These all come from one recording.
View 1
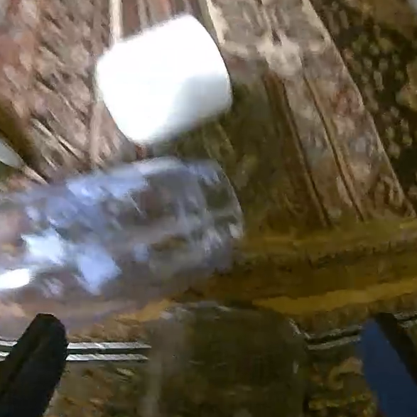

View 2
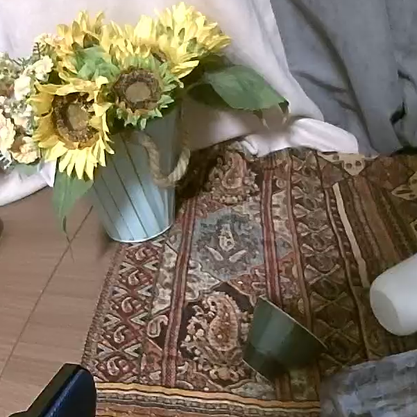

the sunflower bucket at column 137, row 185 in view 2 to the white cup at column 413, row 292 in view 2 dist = 12.3 inches
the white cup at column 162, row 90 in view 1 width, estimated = 2.9 inches
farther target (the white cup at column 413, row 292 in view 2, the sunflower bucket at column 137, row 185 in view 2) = the sunflower bucket
